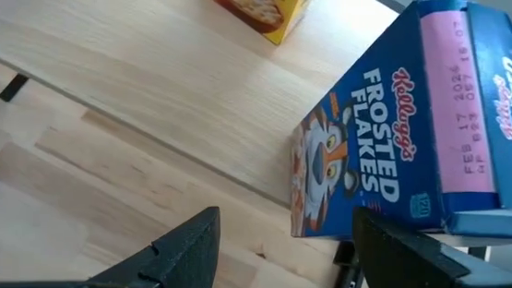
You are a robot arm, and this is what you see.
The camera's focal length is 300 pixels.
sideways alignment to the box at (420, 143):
Right: 4 cm
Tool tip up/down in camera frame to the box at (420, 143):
Up
